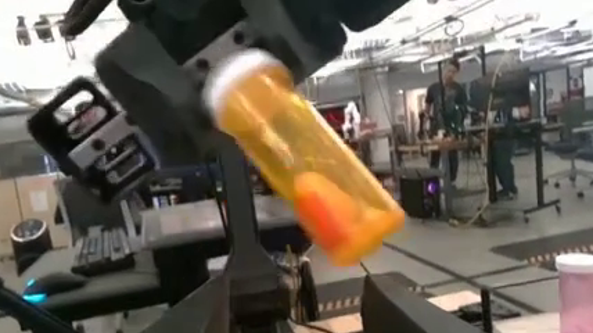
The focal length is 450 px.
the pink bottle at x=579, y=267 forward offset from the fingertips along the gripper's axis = 18.2 cm
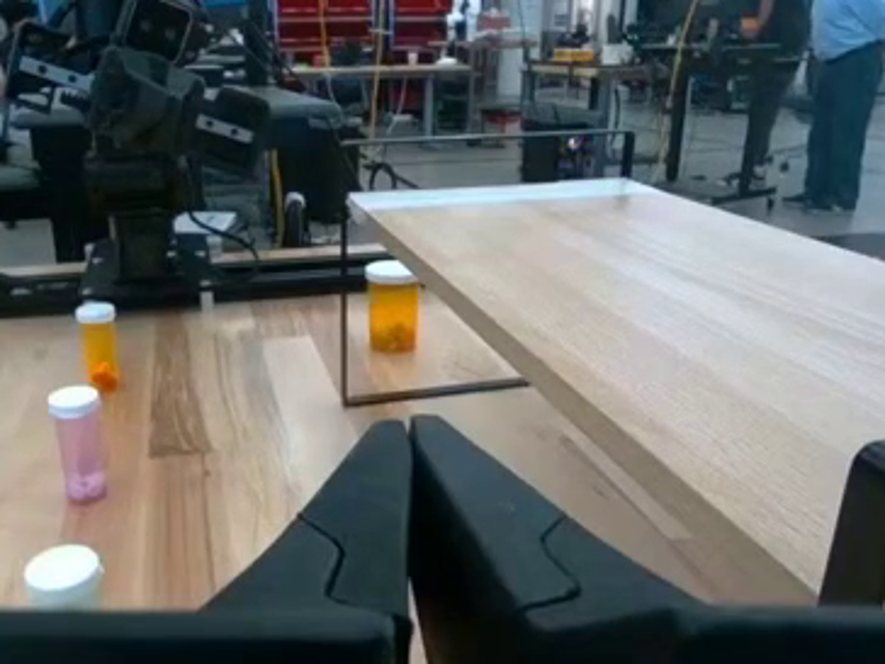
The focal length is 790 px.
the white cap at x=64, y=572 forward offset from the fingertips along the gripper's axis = 13.8 cm
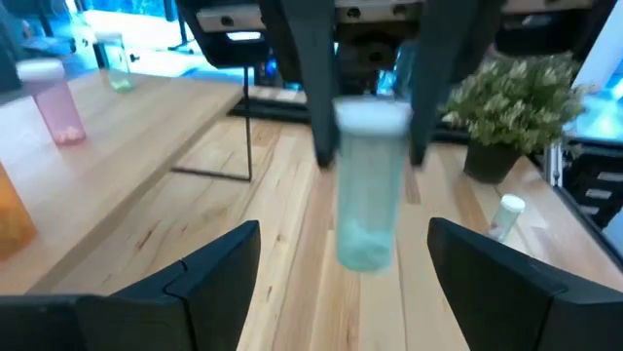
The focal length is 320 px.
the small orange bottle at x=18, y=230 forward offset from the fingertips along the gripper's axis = 5.0 cm
